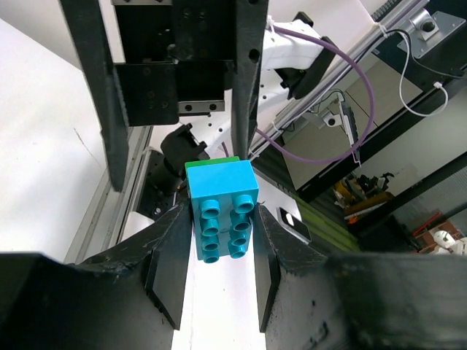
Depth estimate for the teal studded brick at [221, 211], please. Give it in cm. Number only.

14.1

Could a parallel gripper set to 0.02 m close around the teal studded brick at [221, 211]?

no

